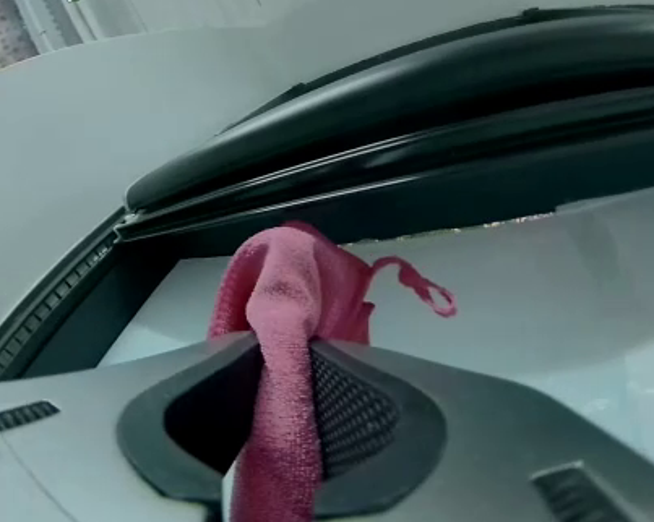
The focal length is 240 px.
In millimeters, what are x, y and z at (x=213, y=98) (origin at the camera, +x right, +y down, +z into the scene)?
(-267, -388, 463)

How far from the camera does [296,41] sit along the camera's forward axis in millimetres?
743

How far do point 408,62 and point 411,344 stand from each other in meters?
0.15

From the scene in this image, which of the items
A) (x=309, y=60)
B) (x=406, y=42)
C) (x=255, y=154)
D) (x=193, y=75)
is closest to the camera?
(x=255, y=154)

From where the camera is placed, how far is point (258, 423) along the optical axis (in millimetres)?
92

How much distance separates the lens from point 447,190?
13.9 centimetres

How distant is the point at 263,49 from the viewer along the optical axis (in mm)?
675

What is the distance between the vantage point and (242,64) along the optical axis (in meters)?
0.57

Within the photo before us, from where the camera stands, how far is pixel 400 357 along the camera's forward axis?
0.09 meters

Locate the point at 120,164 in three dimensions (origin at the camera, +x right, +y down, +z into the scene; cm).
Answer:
(-32.1, -14.1, 28.1)

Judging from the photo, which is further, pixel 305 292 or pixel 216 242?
pixel 216 242

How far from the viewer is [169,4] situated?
27.10 inches

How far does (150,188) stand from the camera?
21.1 cm

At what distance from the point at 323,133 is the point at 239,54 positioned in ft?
2.44

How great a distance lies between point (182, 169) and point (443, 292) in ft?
0.74

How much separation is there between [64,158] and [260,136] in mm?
320

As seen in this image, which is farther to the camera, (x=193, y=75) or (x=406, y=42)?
(x=406, y=42)
